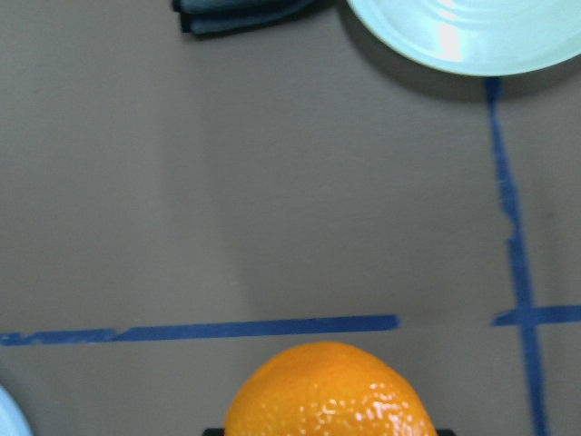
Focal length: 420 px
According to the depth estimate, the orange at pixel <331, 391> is 5.9 inches from the camera.
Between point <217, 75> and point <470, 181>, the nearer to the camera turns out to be point <470, 181>.
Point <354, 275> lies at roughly 10.8 inches from the camera.
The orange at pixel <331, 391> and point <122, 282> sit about 8.3 inches from each other.
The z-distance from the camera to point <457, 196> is 10.3 inches.
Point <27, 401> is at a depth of 12.6 inches.
